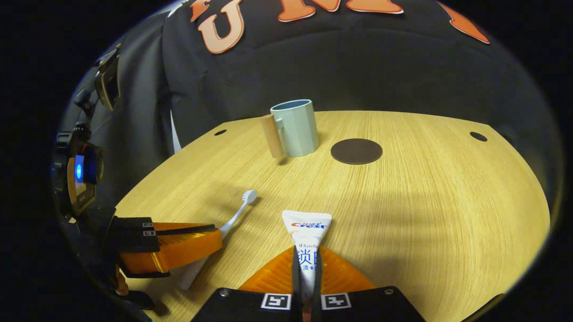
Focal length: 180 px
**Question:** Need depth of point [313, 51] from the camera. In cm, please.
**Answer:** around 39.3 cm

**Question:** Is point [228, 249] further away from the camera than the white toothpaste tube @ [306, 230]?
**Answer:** yes

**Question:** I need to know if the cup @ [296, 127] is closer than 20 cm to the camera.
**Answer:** no

